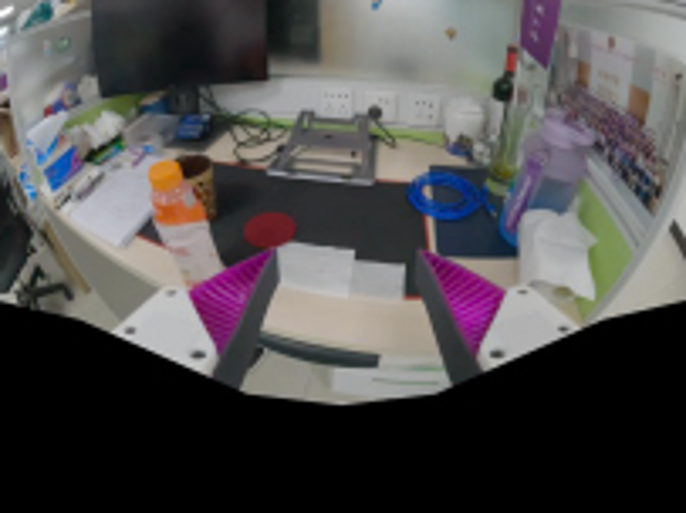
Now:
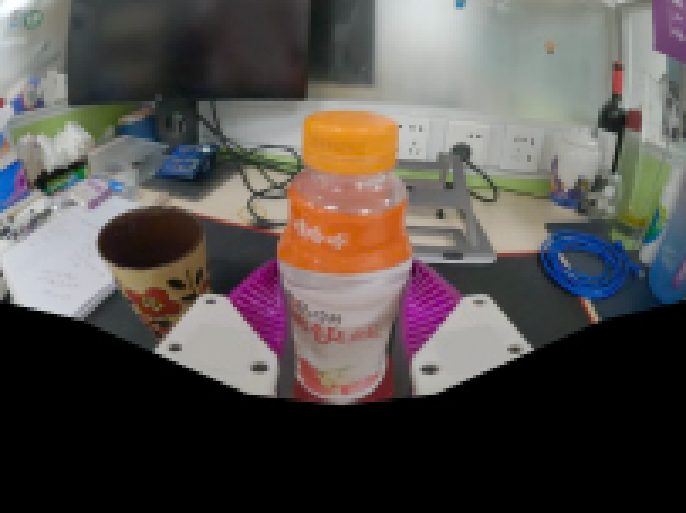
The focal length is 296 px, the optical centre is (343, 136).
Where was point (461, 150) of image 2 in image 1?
[374, 110]
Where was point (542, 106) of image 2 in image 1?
[444, 77]
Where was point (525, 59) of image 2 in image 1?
[428, 43]
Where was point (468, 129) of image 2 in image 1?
[378, 96]
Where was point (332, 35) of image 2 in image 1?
[285, 32]
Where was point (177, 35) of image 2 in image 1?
[178, 44]
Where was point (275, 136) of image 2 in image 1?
[252, 103]
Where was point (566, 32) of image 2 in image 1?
[469, 19]
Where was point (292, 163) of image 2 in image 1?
[263, 121]
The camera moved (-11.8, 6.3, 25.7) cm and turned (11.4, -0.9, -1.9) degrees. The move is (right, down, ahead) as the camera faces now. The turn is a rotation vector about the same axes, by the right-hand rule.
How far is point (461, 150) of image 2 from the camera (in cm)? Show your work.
Same point in image 1: (374, 110)
Lens distortion: too large to triangulate
Depth ~ 49.7 cm
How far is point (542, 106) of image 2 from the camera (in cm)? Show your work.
Same point in image 1: (444, 77)
Lens distortion: too large to triangulate
Depth ~ 49.2 cm
